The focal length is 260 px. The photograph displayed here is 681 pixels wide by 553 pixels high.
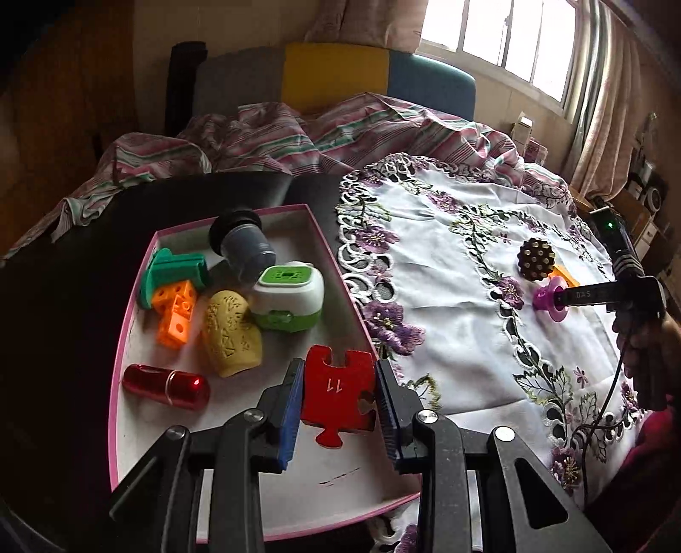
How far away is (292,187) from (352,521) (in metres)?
0.438

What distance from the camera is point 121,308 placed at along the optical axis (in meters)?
0.213

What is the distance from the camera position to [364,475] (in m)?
0.136

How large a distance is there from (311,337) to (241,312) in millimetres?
58

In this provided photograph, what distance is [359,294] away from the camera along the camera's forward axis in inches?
9.66

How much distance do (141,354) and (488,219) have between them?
1.757ft

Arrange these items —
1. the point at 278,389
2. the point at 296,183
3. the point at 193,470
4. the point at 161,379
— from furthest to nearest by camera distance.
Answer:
the point at 296,183, the point at 161,379, the point at 278,389, the point at 193,470

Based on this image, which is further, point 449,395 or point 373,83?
point 373,83

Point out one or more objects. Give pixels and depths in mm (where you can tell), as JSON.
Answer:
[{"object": "pink-rimmed tray", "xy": [149, 440]}, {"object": "green toy", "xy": [172, 272], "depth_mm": 201}, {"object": "white-green case", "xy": [287, 297], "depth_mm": 168}, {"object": "orange block", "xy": [174, 312], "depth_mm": 180}, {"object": "grey cylinder", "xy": [244, 246], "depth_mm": 215}, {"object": "red cylinder", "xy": [166, 385], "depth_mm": 139}]

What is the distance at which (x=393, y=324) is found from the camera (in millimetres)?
222

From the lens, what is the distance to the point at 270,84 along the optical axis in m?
0.688

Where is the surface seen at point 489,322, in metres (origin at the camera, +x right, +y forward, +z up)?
(0.158, 0.240, -0.026)

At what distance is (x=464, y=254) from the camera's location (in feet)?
1.057

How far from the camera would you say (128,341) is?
16.2cm

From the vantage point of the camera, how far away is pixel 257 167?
1.625ft

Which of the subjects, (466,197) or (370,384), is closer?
(370,384)

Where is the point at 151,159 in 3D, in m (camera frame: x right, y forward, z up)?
(-0.478, 0.470, 0.354)

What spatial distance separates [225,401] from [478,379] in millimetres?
196
